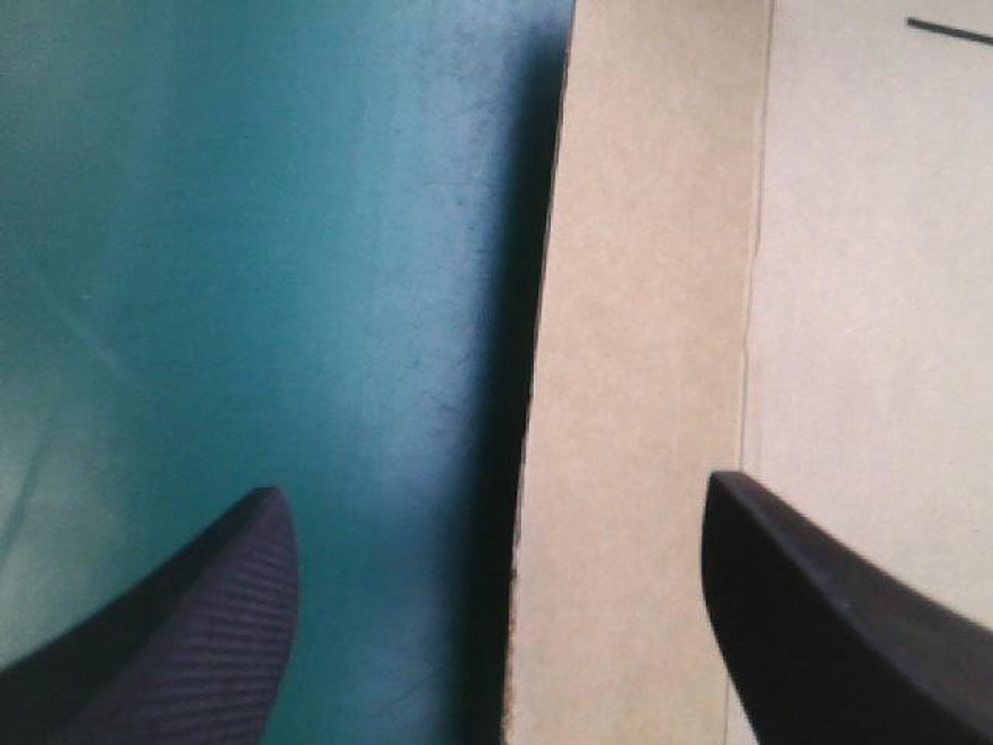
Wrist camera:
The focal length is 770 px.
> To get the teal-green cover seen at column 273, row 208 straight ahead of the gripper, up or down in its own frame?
Up.
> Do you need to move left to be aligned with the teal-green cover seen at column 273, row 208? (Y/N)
Y.
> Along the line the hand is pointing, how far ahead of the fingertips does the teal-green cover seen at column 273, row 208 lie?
149 millimeters.
